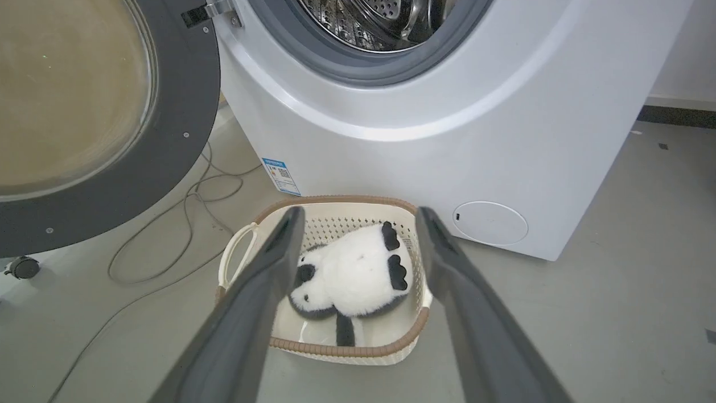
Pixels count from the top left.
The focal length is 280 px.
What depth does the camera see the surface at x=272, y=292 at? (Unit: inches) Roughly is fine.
3

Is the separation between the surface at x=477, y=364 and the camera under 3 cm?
No

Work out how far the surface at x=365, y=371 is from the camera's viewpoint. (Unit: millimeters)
437

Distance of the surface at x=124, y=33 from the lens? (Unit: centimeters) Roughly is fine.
34

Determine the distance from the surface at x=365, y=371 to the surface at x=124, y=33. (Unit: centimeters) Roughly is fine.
58

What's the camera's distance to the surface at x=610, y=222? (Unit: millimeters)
526

